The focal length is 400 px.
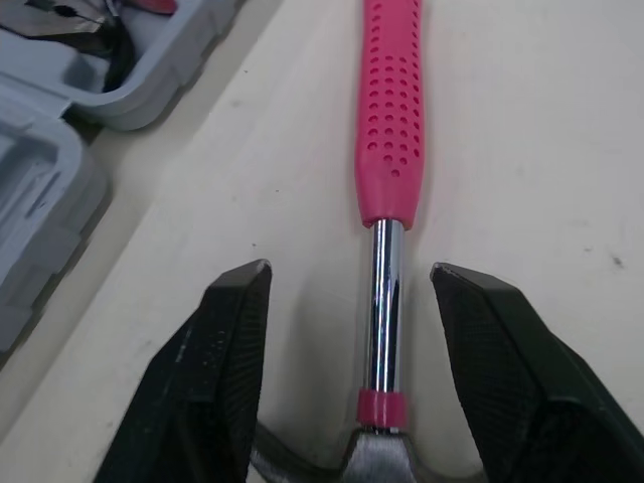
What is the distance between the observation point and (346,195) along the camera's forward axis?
12.2 cm

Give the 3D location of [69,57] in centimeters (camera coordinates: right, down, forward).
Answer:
(-8.5, -6.3, 13.1)

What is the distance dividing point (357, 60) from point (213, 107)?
0.175 ft

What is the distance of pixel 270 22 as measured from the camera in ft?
0.483

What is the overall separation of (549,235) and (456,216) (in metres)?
0.027

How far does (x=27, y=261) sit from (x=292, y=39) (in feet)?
0.369

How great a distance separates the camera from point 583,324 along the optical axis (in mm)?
105

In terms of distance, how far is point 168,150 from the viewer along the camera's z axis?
0.131 meters

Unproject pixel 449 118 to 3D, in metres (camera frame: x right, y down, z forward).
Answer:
(0.042, -0.041, 0.127)

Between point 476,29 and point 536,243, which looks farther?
point 476,29

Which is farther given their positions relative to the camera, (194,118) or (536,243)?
(194,118)

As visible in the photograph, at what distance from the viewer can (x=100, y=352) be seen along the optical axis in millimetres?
111

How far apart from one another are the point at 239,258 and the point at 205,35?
8.1 centimetres

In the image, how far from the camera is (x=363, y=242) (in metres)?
0.116

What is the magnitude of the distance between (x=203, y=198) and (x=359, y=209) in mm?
50

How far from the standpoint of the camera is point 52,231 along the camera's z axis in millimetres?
109

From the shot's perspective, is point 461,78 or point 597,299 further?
point 461,78

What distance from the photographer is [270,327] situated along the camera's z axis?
111 mm

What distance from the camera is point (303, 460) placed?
9.9 cm

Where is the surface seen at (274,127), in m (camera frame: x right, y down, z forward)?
(-0.016, -0.039, 0.132)

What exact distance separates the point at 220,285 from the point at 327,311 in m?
0.038
